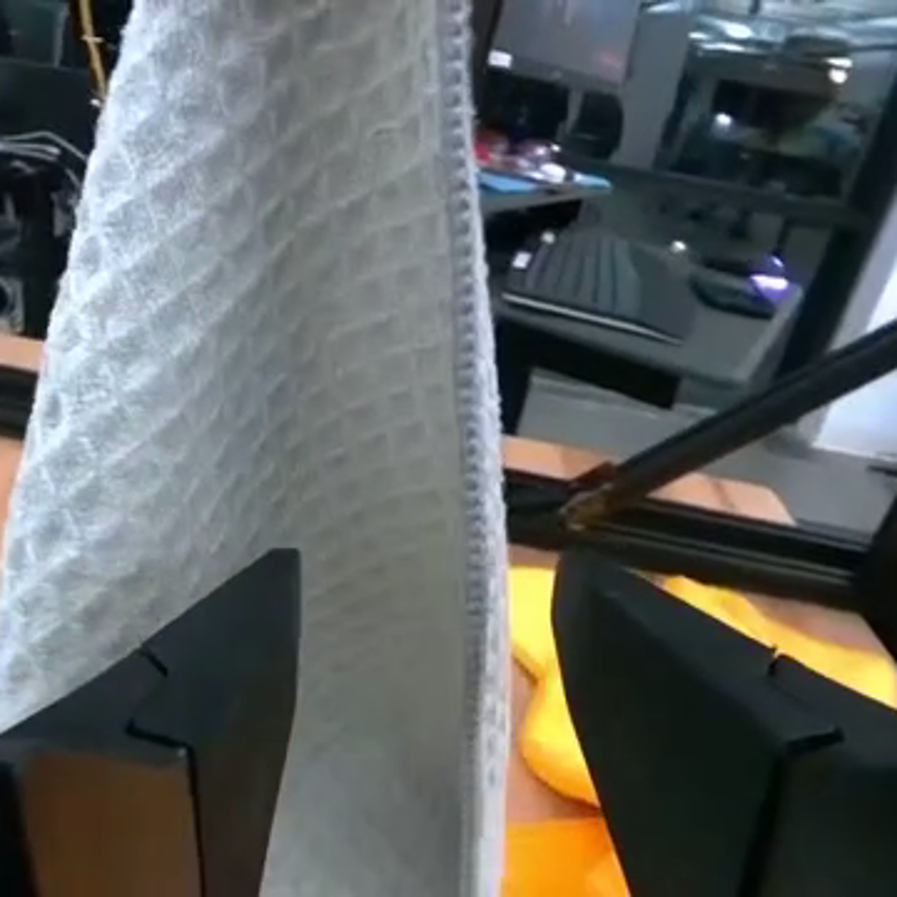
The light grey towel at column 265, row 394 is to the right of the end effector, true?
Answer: no
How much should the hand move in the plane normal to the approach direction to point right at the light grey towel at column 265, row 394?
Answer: left 2.3 cm, then up 2.4 cm
